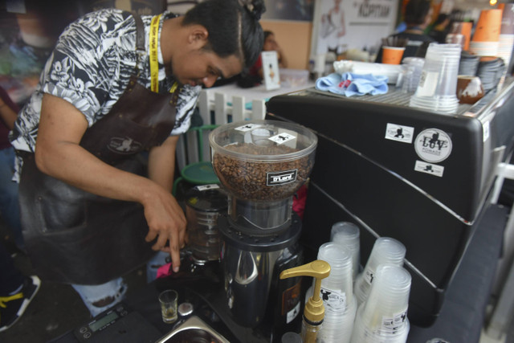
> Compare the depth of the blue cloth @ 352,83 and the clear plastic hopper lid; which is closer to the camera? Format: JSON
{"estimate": "clear plastic hopper lid"}
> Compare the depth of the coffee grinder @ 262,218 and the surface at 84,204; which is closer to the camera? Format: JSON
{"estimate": "coffee grinder @ 262,218"}
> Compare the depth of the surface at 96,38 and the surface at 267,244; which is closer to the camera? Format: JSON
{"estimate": "surface at 267,244"}
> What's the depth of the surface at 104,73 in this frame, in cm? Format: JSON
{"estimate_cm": 111.0}
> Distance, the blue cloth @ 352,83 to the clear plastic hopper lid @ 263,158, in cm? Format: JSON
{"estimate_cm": 40.0}
